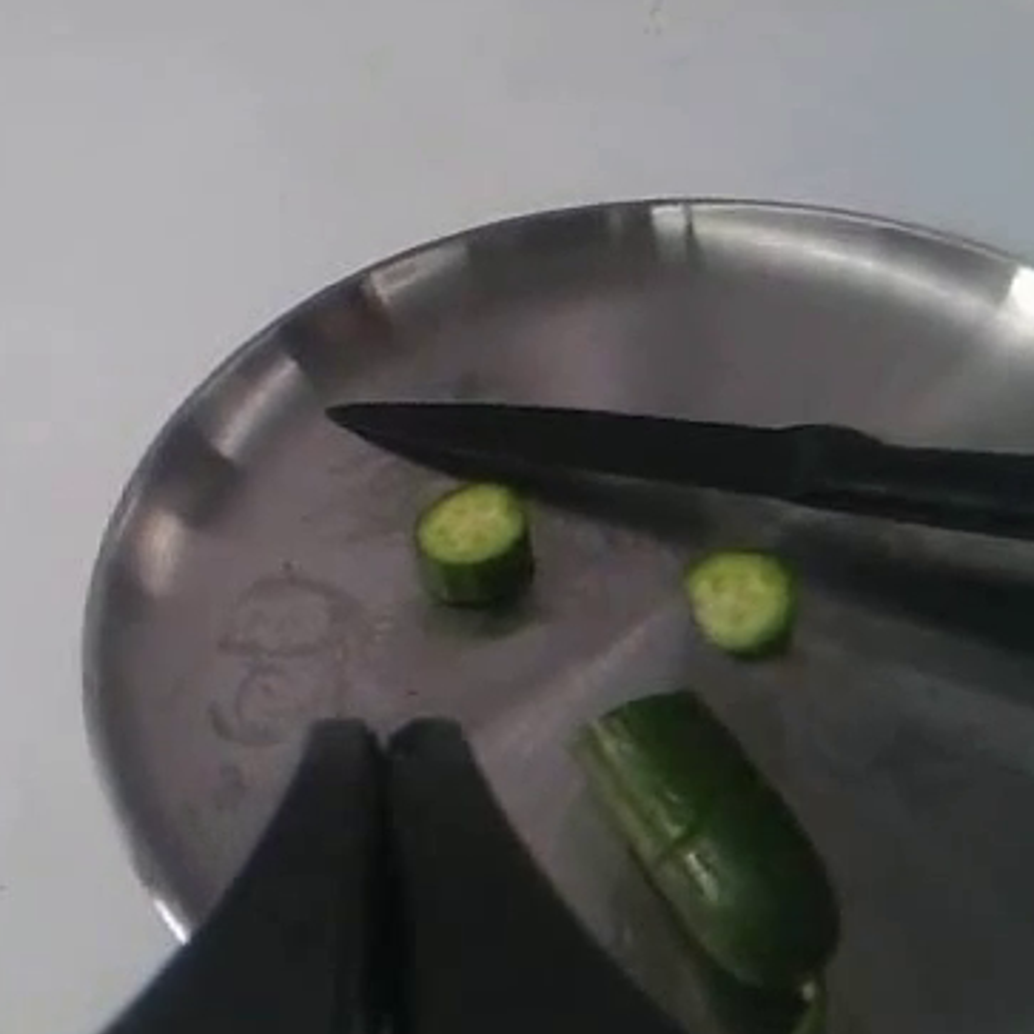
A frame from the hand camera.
The gripper's maximum opening is 1 cm. Is the dark green vegetable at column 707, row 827 narrow enough to go between the fingers? Answer yes or no. Answer: no
In this photo, with respect to the plate at column 1018, row 742, does the dark green vegetable appear left or right? Answer: left
